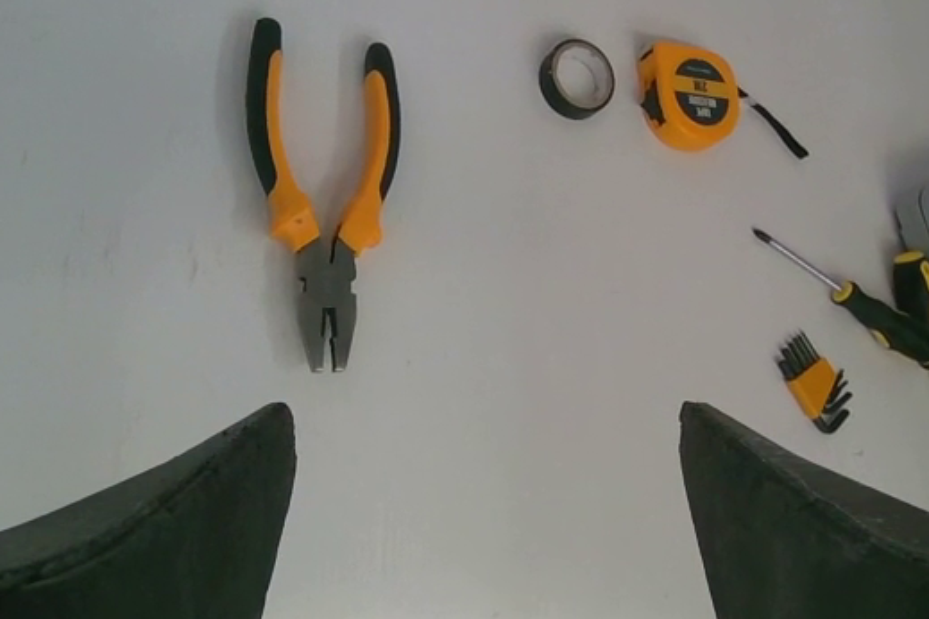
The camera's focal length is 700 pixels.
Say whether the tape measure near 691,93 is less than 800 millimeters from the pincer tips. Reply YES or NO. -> YES.
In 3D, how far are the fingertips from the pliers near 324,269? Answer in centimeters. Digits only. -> 18.2
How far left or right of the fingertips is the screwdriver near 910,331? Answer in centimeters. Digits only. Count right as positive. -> 27.5
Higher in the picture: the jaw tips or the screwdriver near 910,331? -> The screwdriver near 910,331.
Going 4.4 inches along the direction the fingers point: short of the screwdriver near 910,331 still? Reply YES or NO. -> YES.
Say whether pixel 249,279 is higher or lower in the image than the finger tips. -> Higher.
